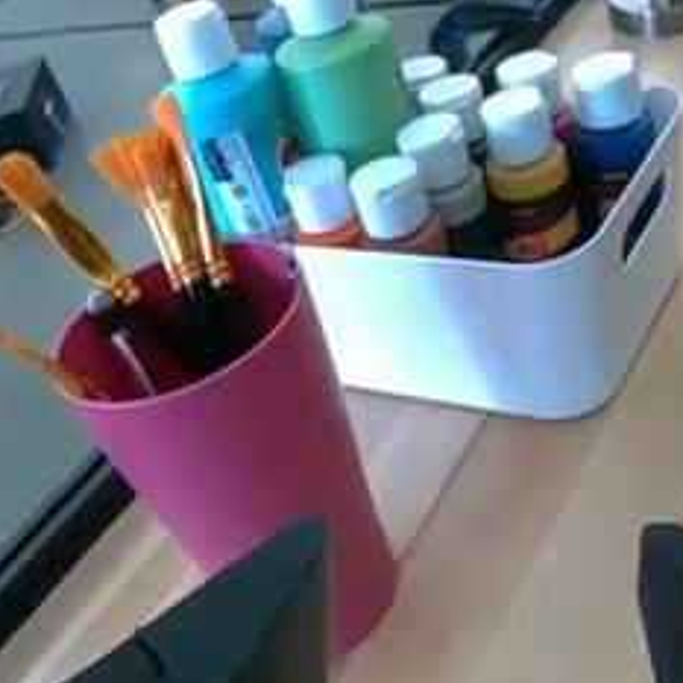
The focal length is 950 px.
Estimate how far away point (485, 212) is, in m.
0.36
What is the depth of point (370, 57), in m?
0.35
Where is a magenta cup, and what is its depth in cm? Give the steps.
Location: (233, 452)
Opposite edges: (176, 542), (344, 404)
Span in pixels = sqrt((344 - 176)^2 + (542 - 404)^2) = 217 px
Actual span: about 6.4 cm
Distance from the camera = focal length * actual span / span in pixels = 950 * 6.4 / 217 = 28.0 cm
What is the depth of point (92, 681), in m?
0.07
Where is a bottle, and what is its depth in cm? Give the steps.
Location: (338, 63)
Opposite edges: (283, 76), (391, 47)
Span in pixels = sqrt((391 - 283)^2 + (76 - 47)^2) = 112 px
Actual span: about 4.1 cm
Distance from the camera = focal length * actual span / span in pixels = 950 * 4.1 / 112 = 34.8 cm
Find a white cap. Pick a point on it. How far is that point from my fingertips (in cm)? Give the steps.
Where the fingertips would meet: pixel (489, 559), depth: about 11.0 cm
White cap: pixel (194, 27), depth: about 35.0 cm
Ahead = object depth - fingertip depth = 35.0 - 11.0 = 24.0 cm
Right of the fingertips: about -8.6 cm
Down from the fingertips: about -15.4 cm
Straight-line distance = sqrt(ahead^2 + right^2 + down^2) = sqrt(24.0^2 + (-8.6)^2 + (-15.4)^2) = 29.8 cm
